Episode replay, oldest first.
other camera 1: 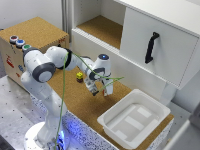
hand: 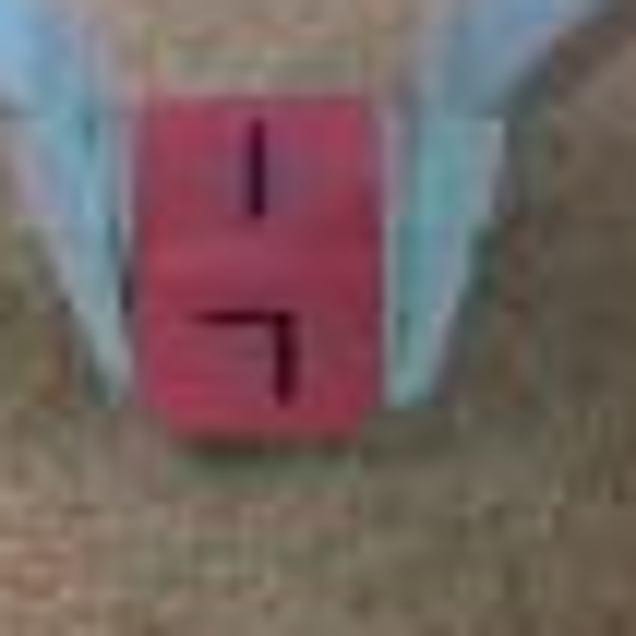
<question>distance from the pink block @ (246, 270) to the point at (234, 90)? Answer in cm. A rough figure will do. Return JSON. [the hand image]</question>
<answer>{"value_cm": 10}</answer>
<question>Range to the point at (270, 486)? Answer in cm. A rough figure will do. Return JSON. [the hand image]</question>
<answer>{"value_cm": 20}</answer>
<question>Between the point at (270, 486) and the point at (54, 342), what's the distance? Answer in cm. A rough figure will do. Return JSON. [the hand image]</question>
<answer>{"value_cm": 5}</answer>
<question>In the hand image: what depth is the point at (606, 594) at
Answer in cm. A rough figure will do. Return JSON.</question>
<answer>{"value_cm": 19}</answer>
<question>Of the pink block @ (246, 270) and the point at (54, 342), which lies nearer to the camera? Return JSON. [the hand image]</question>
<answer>{"value": "pink block @ (246, 270)"}</answer>
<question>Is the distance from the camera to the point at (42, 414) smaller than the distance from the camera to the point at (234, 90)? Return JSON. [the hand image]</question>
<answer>{"value": true}</answer>
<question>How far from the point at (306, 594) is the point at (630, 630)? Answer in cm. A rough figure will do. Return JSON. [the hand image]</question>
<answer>{"value_cm": 5}</answer>
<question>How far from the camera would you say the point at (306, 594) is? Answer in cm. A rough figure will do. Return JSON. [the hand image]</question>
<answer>{"value_cm": 19}</answer>
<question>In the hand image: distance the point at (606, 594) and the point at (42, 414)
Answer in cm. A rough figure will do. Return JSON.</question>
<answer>{"value_cm": 9}</answer>
